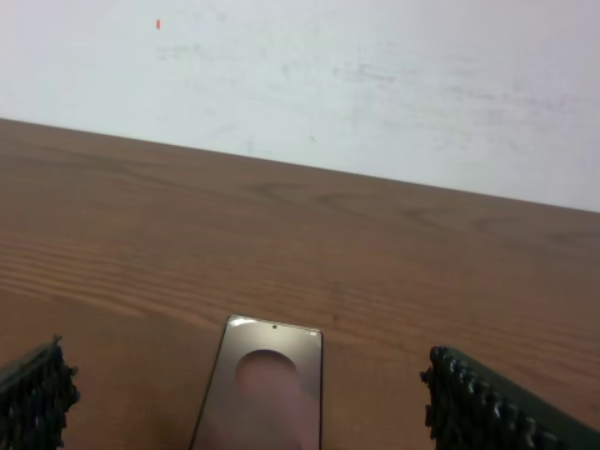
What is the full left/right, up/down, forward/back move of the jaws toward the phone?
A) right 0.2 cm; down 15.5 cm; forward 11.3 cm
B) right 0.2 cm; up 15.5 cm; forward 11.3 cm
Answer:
A
